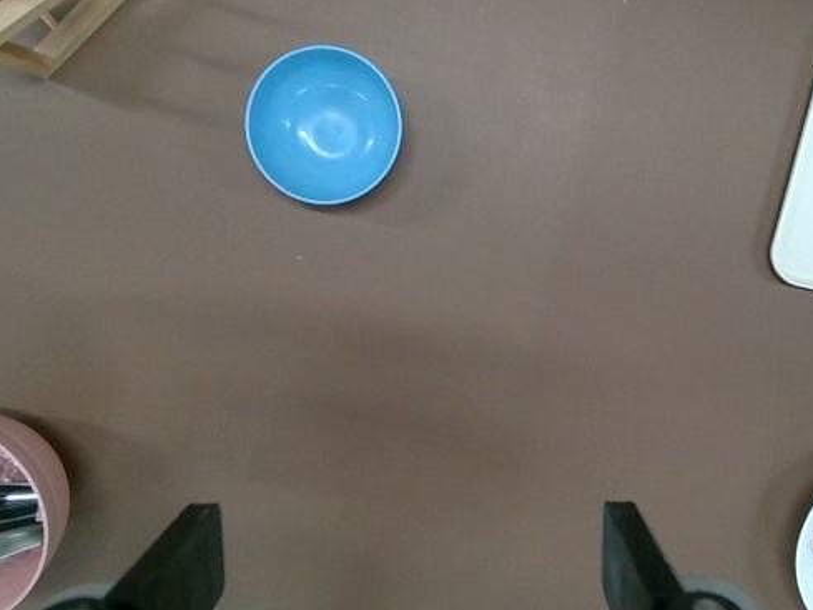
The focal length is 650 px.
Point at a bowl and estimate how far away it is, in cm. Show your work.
Pixel: (323, 122)
Endpoints: (324, 45), (324, 203)
Apparent span = 203 - 45 = 158 px
Physical span ≈ 13.6 cm
Distance from the camera = focal length × physical span / apparent span = 650 × 13.6 / 158 = 55.9 cm
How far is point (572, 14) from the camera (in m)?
0.589
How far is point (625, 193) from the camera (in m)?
0.611
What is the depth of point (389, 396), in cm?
63.3
